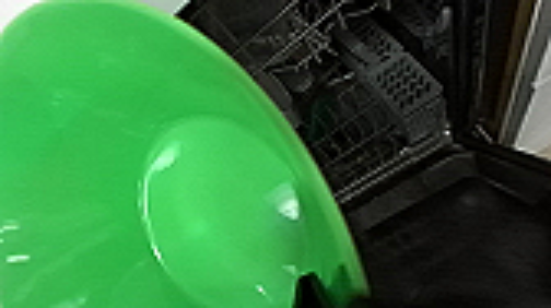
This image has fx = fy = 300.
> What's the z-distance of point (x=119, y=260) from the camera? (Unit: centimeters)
16 centimeters
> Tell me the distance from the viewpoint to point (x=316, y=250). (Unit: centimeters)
11 centimeters
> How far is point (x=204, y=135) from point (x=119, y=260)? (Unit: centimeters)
9 centimeters
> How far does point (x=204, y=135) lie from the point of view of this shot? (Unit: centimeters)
15 centimeters
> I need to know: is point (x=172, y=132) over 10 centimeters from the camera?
Yep
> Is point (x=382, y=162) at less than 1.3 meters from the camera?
Yep
